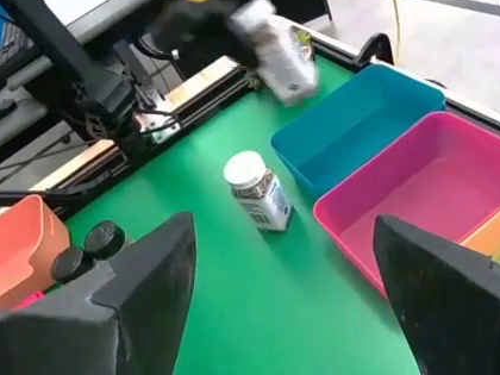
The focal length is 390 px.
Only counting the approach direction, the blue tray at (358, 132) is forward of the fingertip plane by 419 mm.
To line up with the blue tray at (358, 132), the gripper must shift right.
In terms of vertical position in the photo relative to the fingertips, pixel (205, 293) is further down.
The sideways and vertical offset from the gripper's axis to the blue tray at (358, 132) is 136 mm to the right and 92 mm down.
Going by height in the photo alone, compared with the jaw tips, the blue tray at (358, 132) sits higher.
